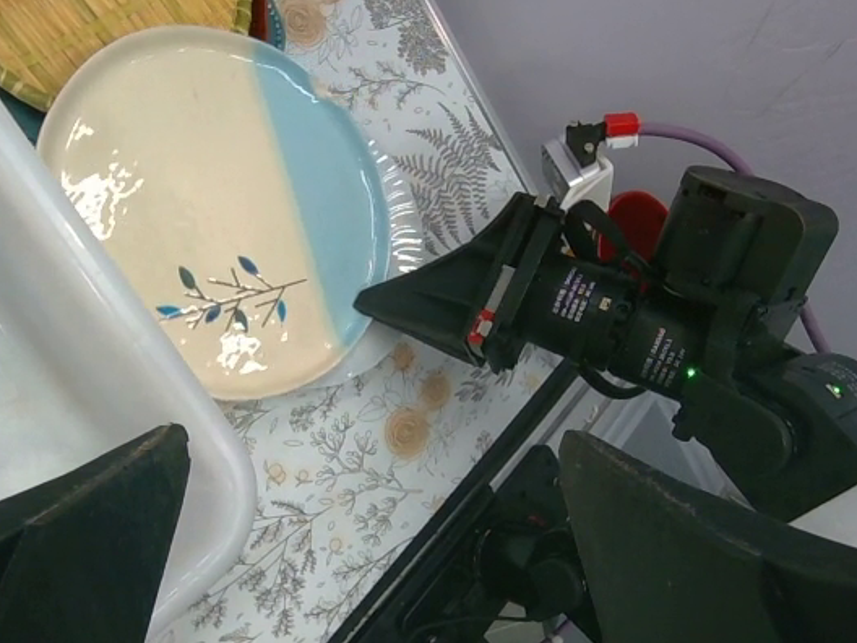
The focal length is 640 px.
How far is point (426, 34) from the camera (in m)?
0.503
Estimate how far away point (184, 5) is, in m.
0.368
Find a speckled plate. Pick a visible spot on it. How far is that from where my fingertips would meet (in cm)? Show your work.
Where the fingertips would meet: pixel (372, 443), depth ≈ 14.9 cm
Speckled plate: pixel (226, 185), depth ≈ 36.1 cm
Ahead = object depth - fingertip depth = 36.1 - 14.9 = 21.2 cm
Right of the fingertips ≈ -8.5 cm
Down from the fingertips ≈ -12.0 cm
Straight-line distance = √(ahead² + right² + down²) = √(21.2² + (-8.5)² + (-12.0)²) = 25.8 cm
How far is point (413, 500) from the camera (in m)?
0.475
